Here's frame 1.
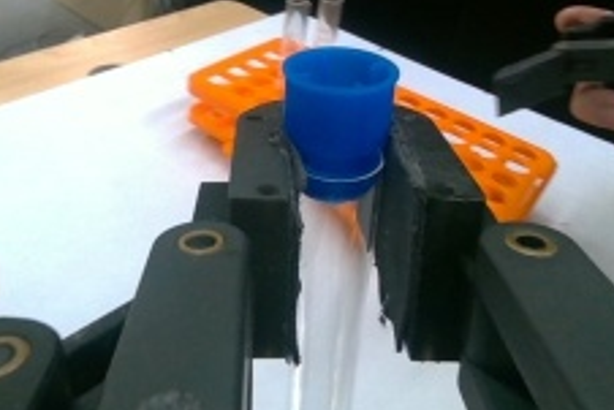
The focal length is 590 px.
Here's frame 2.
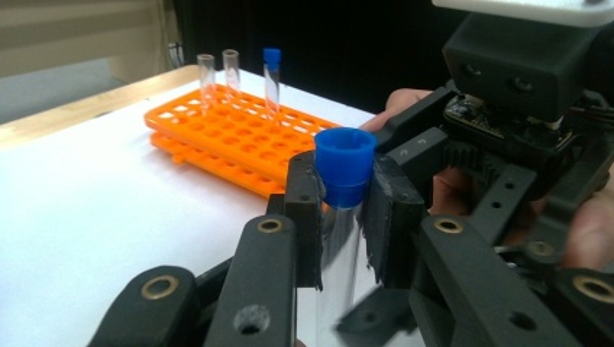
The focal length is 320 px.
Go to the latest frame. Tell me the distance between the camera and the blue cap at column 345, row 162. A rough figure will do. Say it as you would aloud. nine centimetres
